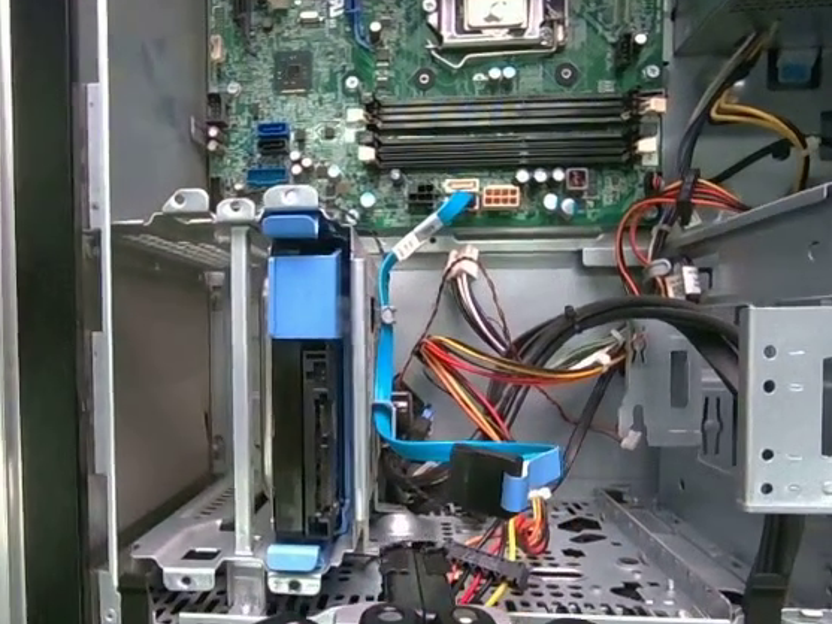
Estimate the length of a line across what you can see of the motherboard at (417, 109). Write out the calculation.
Actual size ≈ 23.4 cm
Edge pixels: (208, 109), (662, 109)
Size in the image = 662 − 208 = 454 px
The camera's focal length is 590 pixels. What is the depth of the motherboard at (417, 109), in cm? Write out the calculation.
Depth = focal length × actual size ÷ size in the image = 590 × 23.4 ÷ 454 = 30.4 cm
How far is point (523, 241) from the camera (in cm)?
32.4
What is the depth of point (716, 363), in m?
0.217
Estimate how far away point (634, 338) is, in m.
0.272
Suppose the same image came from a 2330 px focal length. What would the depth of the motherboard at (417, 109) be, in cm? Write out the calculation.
Depth = focal length × actual size ÷ size in the image = 2330 × 23.4 ÷ 454 = 120.1 cm
